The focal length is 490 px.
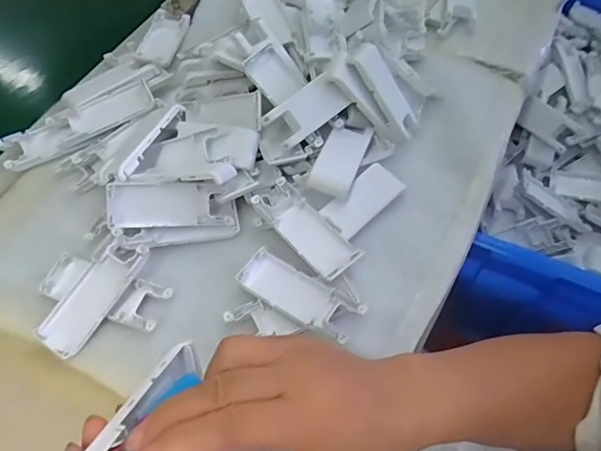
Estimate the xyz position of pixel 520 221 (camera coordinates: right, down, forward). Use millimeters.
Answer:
(275, -5, 617)

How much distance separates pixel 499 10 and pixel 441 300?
54.8 centimetres

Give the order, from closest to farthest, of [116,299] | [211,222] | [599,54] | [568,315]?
1. [116,299]
2. [211,222]
3. [568,315]
4. [599,54]

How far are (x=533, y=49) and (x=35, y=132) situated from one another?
63.2 cm

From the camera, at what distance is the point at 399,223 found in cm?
45.3

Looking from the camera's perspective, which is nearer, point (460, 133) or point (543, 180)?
point (460, 133)

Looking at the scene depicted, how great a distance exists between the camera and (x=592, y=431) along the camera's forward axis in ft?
1.002

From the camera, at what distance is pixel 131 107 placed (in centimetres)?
49.9

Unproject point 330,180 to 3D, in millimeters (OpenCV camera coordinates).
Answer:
(28, -41, 451)

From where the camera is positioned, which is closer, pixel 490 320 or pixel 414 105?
pixel 414 105

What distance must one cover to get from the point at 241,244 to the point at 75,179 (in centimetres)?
18.0

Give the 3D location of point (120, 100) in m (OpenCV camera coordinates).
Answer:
(-0.183, -0.128, 0.505)

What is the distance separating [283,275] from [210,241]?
0.251 ft

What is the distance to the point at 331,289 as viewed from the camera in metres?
0.405

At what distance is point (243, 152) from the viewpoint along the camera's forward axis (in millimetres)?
472

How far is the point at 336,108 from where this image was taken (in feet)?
1.562

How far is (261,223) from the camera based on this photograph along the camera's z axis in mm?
447

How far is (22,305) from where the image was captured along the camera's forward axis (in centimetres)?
41.8

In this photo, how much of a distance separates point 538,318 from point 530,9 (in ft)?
1.391

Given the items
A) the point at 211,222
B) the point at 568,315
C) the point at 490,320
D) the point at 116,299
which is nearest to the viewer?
the point at 116,299

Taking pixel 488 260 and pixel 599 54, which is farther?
pixel 599 54

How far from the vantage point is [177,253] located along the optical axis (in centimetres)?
43.3

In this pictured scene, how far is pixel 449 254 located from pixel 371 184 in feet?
0.311
